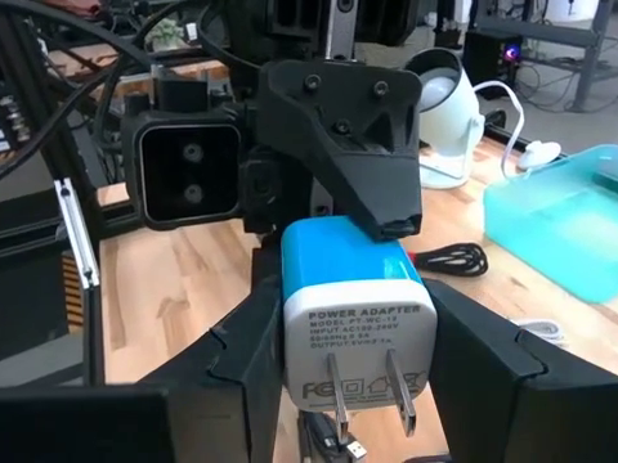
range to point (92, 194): 0.60 m.
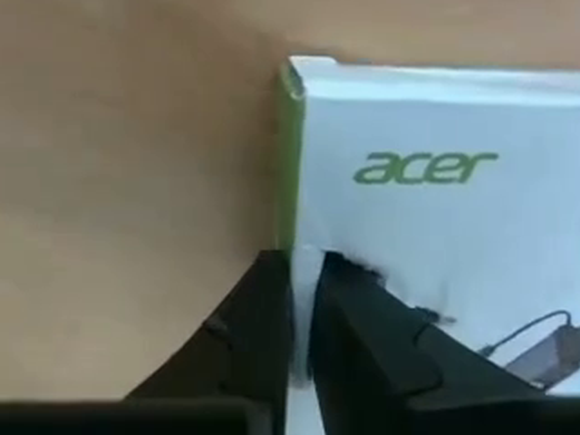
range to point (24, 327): 0.12 m.
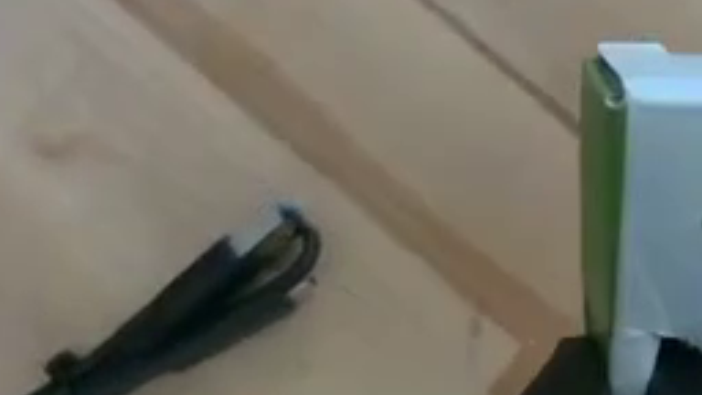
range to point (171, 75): 0.21 m.
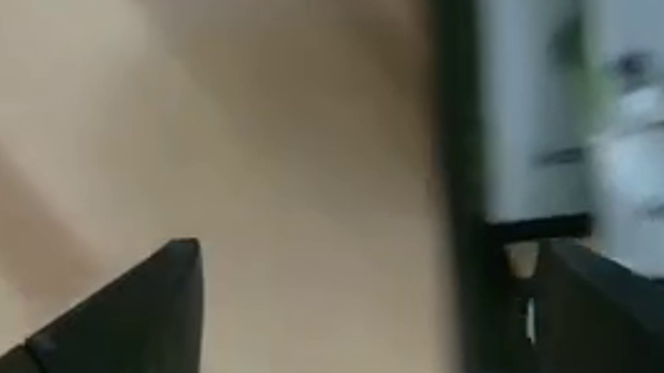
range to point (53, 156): 0.18 m.
